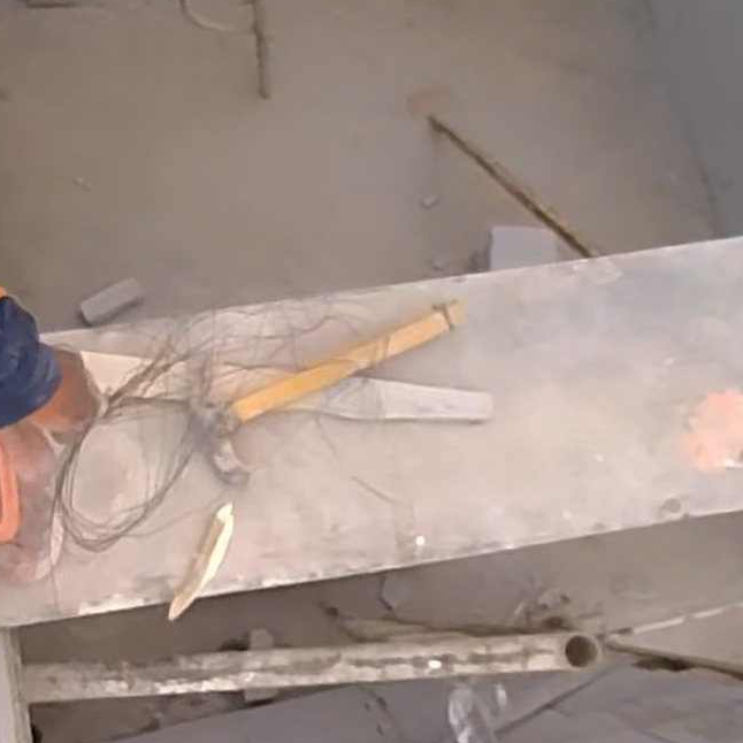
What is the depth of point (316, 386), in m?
0.923
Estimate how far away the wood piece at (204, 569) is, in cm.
93.3
